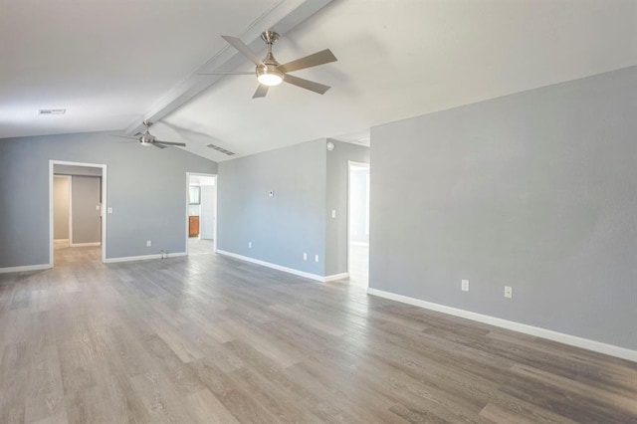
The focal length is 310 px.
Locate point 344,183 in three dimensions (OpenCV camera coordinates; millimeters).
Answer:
(494, -531, 5887)

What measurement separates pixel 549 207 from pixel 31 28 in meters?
4.68

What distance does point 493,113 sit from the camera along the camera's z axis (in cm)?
354

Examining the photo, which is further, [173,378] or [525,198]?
[525,198]

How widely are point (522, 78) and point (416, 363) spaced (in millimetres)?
2903

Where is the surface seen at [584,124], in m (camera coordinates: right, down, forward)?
(2.52, -0.83, 2.98)

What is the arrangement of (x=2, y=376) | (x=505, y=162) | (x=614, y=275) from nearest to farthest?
1. (x=2, y=376)
2. (x=614, y=275)
3. (x=505, y=162)

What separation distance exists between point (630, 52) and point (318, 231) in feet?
14.2

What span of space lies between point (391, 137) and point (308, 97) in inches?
51.9

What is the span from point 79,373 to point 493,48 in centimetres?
438

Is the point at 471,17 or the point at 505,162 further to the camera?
the point at 505,162

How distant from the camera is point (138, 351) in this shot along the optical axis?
2863mm

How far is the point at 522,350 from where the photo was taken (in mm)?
2936

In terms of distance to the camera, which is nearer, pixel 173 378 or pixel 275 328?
pixel 173 378

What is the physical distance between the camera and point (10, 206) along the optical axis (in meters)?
6.11

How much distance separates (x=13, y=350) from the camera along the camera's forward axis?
2838 millimetres

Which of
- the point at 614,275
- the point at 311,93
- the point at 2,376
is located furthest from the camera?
the point at 311,93

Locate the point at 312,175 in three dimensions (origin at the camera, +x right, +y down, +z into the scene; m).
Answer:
(-0.12, -0.67, 5.78)

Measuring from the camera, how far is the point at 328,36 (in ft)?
9.53

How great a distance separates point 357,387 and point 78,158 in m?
7.47

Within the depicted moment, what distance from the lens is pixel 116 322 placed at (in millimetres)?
3553

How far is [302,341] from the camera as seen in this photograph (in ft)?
10.2

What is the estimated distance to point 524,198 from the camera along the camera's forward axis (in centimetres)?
334
